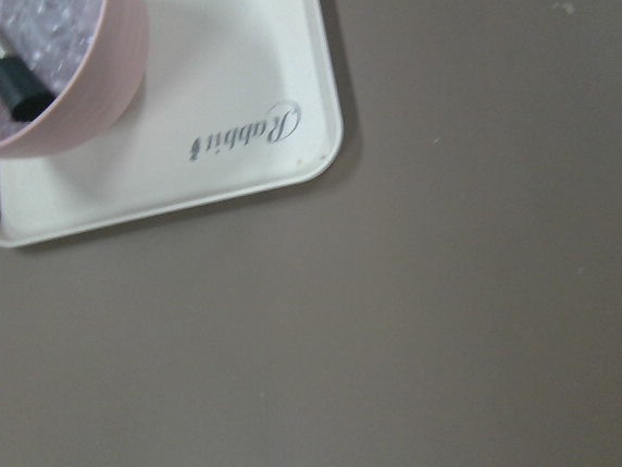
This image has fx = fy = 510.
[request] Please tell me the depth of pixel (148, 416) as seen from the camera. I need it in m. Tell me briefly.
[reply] It's 0.380 m away.
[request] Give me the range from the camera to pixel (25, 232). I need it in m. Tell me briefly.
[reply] About 0.414 m from the camera.
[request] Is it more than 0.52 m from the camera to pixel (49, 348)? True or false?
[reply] False.
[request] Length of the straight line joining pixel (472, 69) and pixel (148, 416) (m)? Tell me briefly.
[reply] Just about 0.335 m.
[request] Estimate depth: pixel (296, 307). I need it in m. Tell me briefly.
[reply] The camera is 0.352 m from pixel (296, 307).
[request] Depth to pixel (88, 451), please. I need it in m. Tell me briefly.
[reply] Pixel (88, 451) sits about 0.395 m away.
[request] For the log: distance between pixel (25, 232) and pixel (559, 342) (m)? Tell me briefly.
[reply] 0.407 m
